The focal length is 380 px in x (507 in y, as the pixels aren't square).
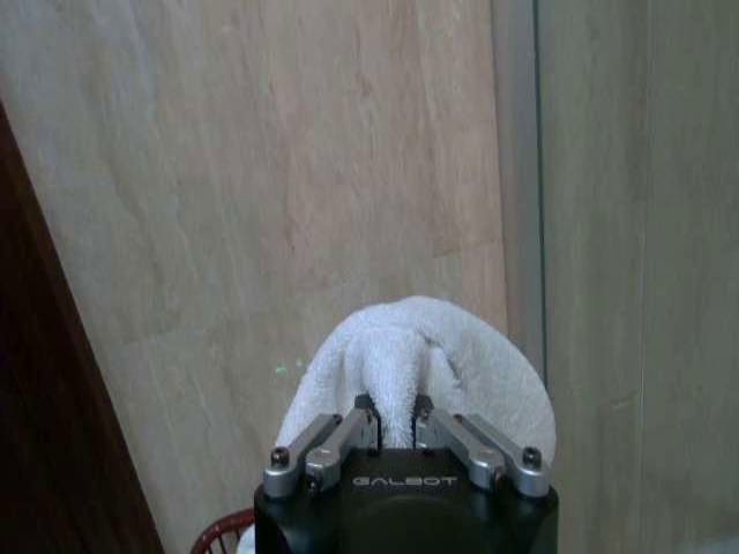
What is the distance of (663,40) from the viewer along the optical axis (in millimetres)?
431

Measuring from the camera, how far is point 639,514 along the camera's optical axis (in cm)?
57.5

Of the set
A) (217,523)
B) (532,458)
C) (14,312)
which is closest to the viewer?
(532,458)

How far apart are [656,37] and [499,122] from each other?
0.651 ft

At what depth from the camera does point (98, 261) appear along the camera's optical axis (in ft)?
1.373

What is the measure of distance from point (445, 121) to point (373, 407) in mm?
310

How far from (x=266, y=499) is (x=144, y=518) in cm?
48.6

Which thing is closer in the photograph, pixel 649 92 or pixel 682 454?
pixel 649 92

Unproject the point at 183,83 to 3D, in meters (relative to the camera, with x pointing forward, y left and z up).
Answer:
(0.388, 0.201, 0.152)

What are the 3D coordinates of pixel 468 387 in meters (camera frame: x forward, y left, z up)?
(0.203, -0.050, -0.044)

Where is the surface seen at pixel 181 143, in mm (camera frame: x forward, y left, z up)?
(401, 209, 108)

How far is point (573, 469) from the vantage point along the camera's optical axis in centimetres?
54.5

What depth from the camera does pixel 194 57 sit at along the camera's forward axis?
0.384 meters

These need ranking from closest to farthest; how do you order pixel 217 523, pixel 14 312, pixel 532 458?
pixel 532 458
pixel 14 312
pixel 217 523

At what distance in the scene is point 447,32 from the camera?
1.324 feet

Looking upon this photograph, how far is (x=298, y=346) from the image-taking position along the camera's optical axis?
0.463 m

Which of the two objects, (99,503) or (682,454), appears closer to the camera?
(99,503)

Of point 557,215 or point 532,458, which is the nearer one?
point 532,458

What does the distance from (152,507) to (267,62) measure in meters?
0.450

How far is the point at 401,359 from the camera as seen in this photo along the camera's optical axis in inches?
7.66

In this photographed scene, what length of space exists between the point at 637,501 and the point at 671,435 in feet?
0.300

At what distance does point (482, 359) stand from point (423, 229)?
0.823 feet

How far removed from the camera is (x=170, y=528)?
19.71 inches
